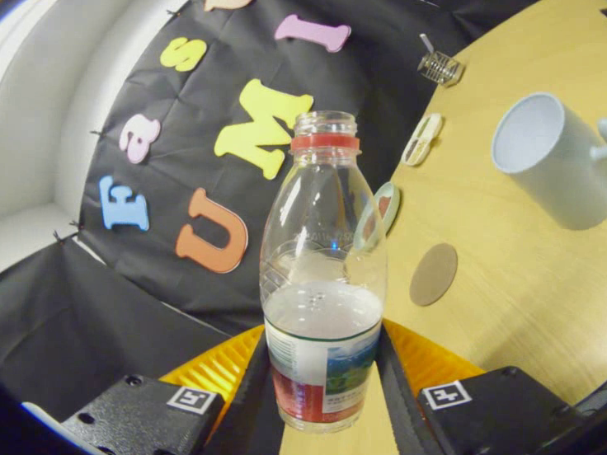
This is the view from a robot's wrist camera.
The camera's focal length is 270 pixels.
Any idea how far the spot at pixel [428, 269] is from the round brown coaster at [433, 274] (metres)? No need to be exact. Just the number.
0.02

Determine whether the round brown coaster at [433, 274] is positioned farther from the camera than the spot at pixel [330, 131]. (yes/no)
Yes

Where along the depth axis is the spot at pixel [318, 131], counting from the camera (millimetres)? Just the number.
107

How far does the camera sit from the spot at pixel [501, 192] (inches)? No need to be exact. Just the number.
11

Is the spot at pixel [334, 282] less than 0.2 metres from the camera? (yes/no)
Yes

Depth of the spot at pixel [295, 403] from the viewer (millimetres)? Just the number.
114

